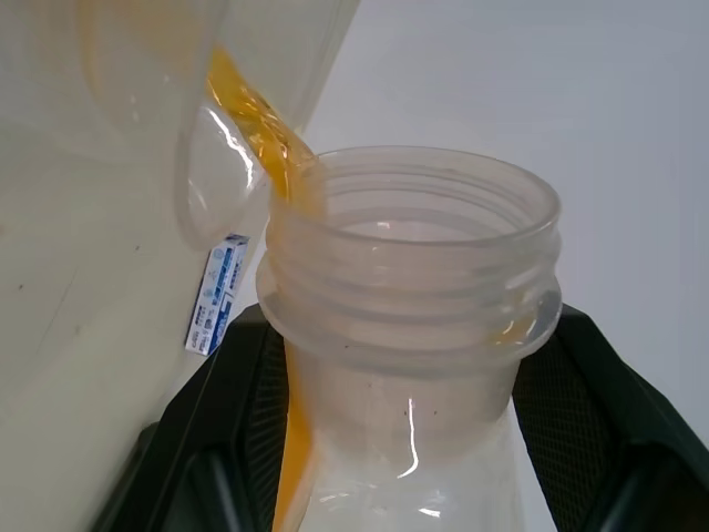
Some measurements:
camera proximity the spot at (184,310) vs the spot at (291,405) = spot at (291,405)
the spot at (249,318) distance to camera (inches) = 3
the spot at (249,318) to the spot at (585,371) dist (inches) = 2
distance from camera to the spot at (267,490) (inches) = 3
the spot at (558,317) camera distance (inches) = 3
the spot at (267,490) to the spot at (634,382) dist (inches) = 2
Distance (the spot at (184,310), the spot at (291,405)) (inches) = 19
